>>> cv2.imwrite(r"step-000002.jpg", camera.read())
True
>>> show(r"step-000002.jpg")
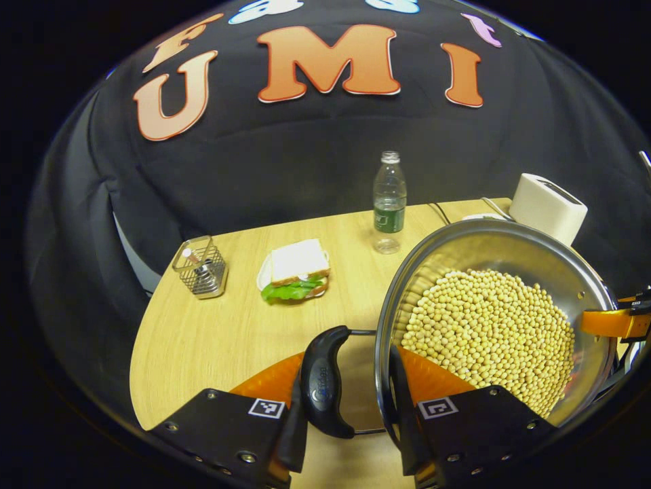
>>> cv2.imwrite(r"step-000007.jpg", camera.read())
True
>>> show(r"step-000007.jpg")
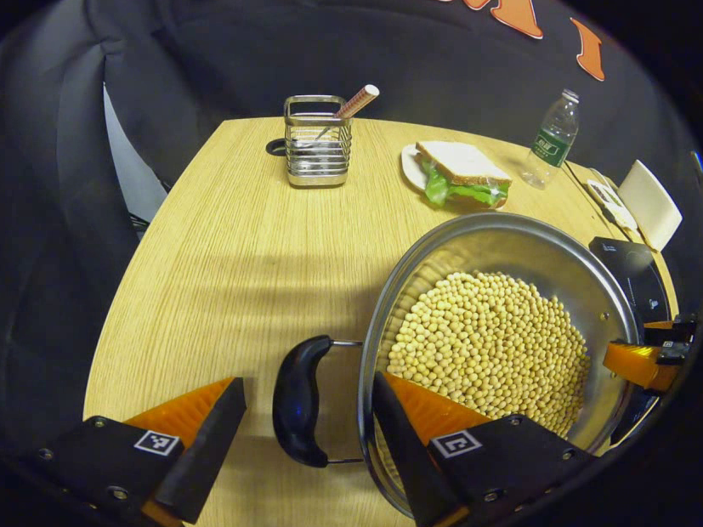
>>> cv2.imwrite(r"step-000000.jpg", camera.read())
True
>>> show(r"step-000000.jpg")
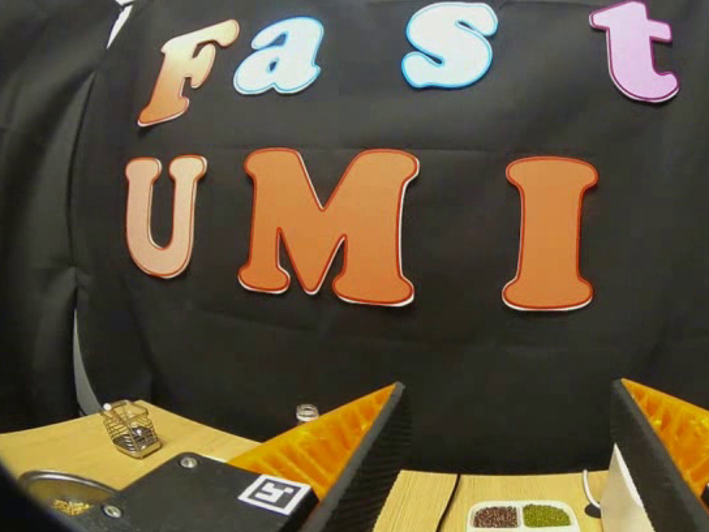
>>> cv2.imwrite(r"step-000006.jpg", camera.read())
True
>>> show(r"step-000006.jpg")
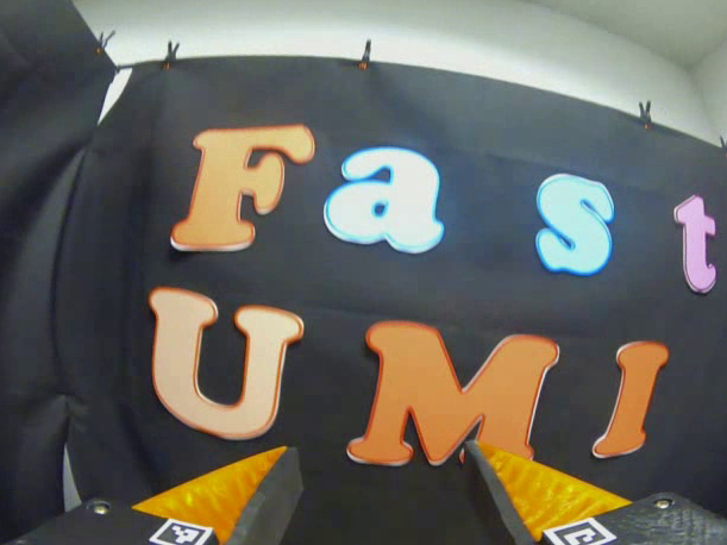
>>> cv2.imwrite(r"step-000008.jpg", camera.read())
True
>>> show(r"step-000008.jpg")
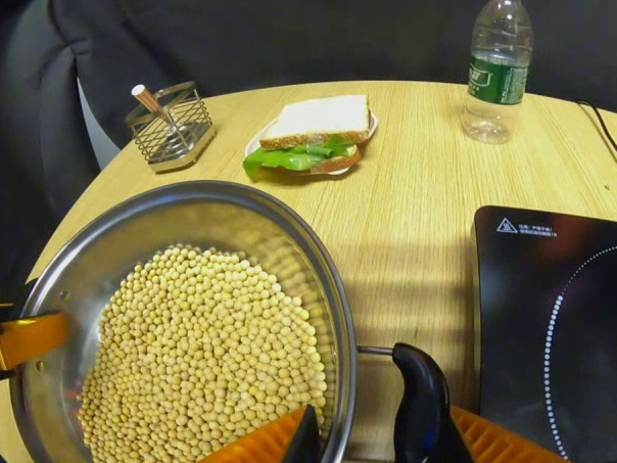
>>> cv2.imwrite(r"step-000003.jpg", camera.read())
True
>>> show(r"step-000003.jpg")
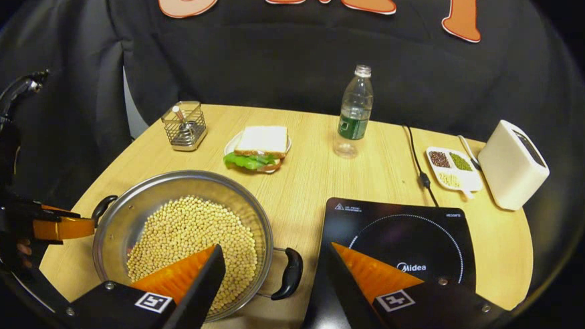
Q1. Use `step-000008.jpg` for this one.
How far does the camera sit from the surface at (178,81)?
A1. 23.6 inches.

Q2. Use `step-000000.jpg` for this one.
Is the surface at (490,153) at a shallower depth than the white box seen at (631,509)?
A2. No.

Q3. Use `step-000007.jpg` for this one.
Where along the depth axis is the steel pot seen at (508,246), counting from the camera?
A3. 8.2 inches.

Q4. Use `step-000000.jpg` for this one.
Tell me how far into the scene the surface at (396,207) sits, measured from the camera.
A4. 28.1 inches.

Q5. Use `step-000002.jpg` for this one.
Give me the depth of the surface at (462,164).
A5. 17.3 inches.

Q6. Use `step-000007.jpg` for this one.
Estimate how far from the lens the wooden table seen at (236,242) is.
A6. 10.1 inches.

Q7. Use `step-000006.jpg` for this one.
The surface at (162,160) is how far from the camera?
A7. 27.1 inches.

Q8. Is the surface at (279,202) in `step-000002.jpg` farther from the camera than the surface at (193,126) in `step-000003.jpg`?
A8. Yes.

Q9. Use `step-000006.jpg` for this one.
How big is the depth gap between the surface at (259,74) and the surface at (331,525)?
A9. 7.0 inches.

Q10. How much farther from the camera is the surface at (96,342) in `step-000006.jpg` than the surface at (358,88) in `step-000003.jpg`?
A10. 8.8 inches.

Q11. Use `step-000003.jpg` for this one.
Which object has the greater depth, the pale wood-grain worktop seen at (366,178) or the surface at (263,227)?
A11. The pale wood-grain worktop seen at (366,178).

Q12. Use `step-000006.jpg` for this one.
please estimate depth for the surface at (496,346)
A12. 24.9 inches.

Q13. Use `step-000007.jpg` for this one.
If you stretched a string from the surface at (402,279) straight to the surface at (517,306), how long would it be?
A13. 5.4 inches.

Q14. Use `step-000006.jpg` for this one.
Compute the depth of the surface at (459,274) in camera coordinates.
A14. 25.9 inches.

